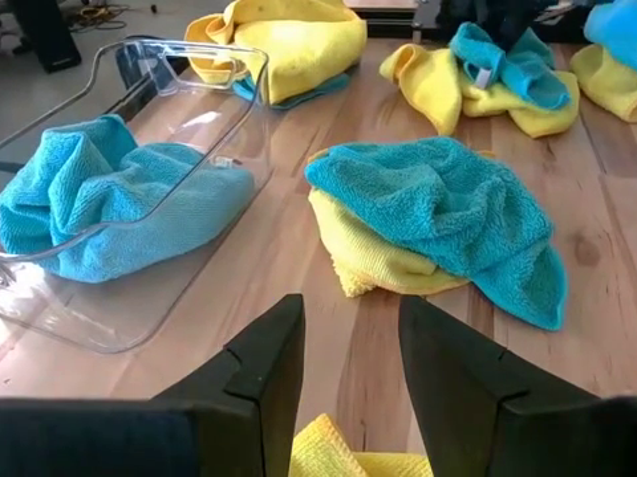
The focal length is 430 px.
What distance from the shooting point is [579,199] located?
1.158 ft

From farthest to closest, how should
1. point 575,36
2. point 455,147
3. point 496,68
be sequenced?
1. point 575,36
2. point 496,68
3. point 455,147

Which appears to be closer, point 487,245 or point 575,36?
point 487,245

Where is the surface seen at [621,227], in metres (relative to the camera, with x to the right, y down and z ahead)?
(0.232, -0.009, 0.327)

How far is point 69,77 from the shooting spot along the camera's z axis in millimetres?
3166

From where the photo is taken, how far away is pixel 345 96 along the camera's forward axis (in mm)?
515

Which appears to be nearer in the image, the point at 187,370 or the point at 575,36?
the point at 187,370

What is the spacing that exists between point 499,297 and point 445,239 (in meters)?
0.05

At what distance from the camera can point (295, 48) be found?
18.60 inches

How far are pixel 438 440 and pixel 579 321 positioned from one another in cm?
23.9

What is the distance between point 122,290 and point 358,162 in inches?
7.77

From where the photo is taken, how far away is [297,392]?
93mm

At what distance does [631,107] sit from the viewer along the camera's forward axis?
0.42 metres

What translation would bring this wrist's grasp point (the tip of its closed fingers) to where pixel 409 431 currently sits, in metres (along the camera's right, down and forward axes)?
(0.039, 0.084, 0.120)

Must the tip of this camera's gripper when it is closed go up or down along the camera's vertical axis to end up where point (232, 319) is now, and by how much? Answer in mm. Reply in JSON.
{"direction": "down", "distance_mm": 35}

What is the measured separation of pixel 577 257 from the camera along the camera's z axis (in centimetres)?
30.8

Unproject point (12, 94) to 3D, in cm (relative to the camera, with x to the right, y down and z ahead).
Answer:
(-215.5, -101.4, 300.6)

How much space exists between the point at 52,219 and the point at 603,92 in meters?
0.52

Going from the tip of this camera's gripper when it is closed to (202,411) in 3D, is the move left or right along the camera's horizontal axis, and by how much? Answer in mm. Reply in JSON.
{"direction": "left", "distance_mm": 20}

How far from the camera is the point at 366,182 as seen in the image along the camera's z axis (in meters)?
0.29

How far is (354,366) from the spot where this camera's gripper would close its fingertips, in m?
0.16

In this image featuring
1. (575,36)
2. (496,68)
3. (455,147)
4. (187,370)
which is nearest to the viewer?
(187,370)

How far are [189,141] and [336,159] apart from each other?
0.23 m

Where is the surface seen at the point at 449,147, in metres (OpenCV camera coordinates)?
(0.103, -0.071, 0.338)

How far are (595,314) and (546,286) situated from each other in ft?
0.11

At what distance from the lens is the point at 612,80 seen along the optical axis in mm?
441

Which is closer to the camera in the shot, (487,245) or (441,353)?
(441,353)
